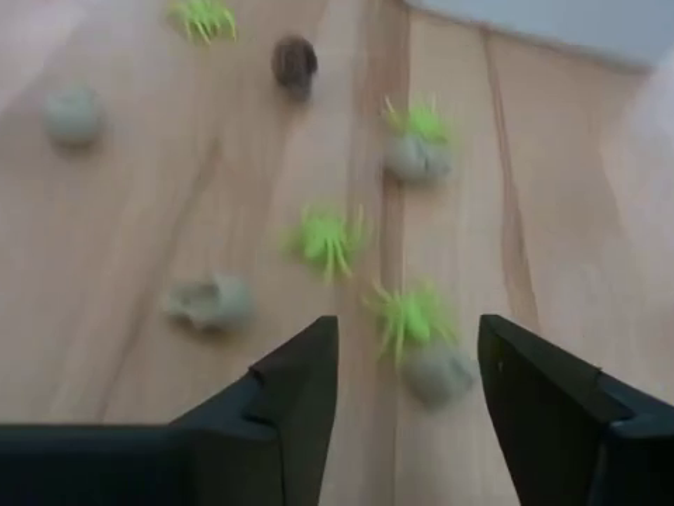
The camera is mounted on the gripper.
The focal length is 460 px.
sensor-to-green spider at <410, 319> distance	5.5 inches
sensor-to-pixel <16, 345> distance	4.6 inches
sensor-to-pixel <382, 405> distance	4.9 inches
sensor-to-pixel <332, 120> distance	7.3 inches
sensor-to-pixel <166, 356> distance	4.8 inches
